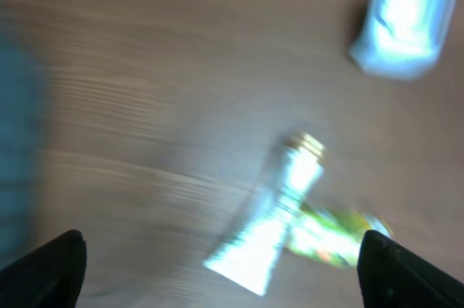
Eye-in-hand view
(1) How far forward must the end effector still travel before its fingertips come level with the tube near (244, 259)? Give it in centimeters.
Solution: 21.5 cm
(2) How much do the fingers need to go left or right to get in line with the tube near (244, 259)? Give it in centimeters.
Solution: Right by 3.5 cm
